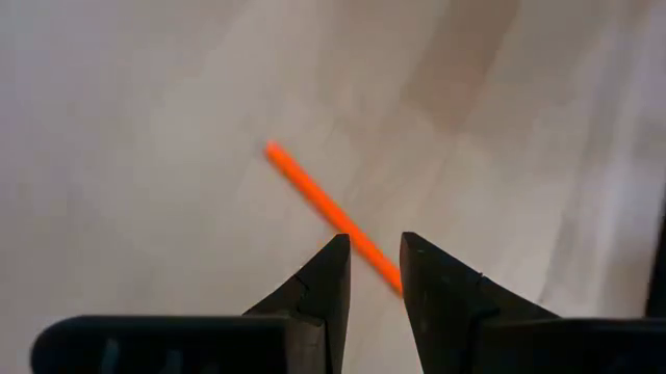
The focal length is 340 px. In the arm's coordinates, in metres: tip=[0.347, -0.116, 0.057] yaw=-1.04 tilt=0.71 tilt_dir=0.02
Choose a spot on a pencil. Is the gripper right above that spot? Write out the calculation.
Pencil: at (324, 208)
Spot straight below the gripper: (307, 259)
Error right in the image ≈ 0.008 m
Error up in the image ≈ 0.025 m
Image right, in the arm's axes = (cos(yaw), sin(yaw)) = (cos(-1.04), sin(-1.04)) = (0.506, -0.862)
Image up, in the arm's axes = (-sin(yaw), cos(yaw)) = (0.862, 0.506)
Move = error right × image right + error up × image up = 0.008 × (0.506, -0.862) + 0.025 × (0.862, 0.506) = (0.026, 0.006) m
New position = tip + move = (0.347, -0.116) + (0.026, 0.006) = (0.373, -0.110) m
Distance to move = √(0.026² + 0.006²) = 0.027 m
Lined up (within 0.02 m)? 0.027 ≥ 0.02, so no
